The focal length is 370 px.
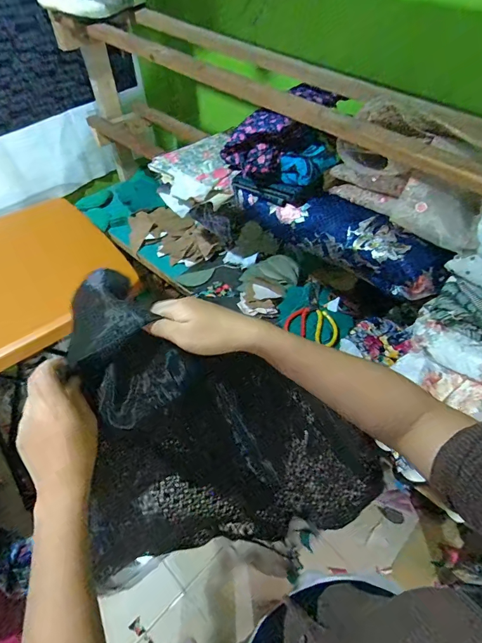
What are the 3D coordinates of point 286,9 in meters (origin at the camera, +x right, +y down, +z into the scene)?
(0.111, -0.752, 0.893)

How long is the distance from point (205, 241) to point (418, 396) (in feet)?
2.71

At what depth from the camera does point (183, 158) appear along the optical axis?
888mm

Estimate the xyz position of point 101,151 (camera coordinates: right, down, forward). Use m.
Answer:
(-0.451, -0.550, 1.202)

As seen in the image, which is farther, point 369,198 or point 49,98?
point 49,98

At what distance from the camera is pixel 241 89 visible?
2.211ft

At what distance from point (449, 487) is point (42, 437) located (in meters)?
0.36

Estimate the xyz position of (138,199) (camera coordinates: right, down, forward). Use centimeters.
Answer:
(-31.9, -38.0, 115.4)

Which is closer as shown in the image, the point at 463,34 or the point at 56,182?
the point at 463,34

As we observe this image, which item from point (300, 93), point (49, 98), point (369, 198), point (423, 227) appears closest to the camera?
point (423, 227)

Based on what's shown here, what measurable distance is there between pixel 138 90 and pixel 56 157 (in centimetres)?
35.5

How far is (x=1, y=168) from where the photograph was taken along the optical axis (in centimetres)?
104.5

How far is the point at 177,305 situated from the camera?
0.39 meters

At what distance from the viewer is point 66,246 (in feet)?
3.00

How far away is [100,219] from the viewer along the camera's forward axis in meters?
1.16

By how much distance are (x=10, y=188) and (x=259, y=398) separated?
0.96m

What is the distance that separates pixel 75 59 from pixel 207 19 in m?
0.38

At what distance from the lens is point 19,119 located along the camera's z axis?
3.287 feet

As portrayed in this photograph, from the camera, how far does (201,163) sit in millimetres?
863

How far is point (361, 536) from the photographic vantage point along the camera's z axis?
3.752 ft

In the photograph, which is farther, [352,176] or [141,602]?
[141,602]

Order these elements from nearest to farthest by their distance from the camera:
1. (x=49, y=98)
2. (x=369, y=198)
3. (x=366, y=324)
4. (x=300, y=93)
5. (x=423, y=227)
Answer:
1. (x=423, y=227)
2. (x=369, y=198)
3. (x=300, y=93)
4. (x=366, y=324)
5. (x=49, y=98)

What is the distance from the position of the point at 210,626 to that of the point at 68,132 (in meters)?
1.48
